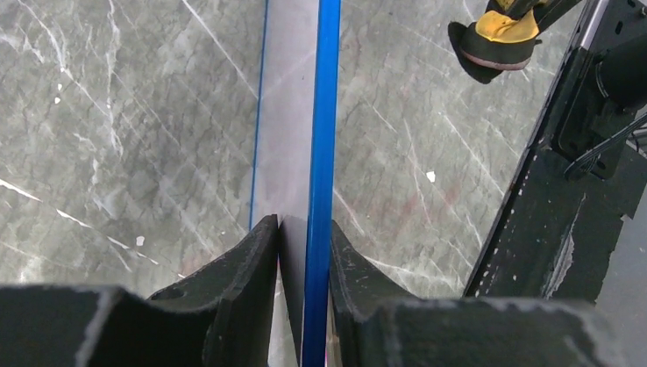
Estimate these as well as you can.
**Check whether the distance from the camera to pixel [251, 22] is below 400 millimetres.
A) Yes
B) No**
A

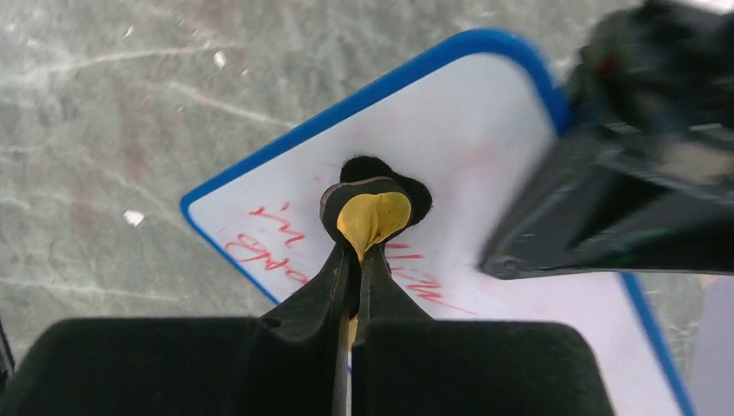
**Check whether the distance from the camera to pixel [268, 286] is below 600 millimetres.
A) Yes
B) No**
A

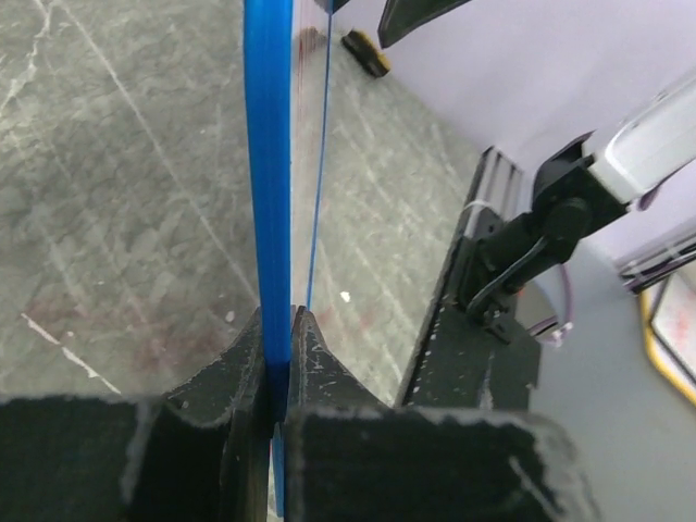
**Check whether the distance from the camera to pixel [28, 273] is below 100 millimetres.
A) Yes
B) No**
B

